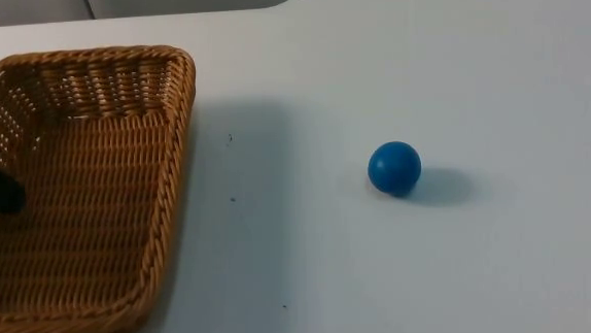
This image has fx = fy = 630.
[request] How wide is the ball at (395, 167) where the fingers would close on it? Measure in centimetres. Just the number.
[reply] 4.1
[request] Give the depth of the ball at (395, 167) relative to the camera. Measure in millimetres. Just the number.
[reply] 484
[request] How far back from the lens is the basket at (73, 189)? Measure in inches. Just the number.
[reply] 20.9
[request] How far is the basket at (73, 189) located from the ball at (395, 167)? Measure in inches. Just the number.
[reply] 10.6
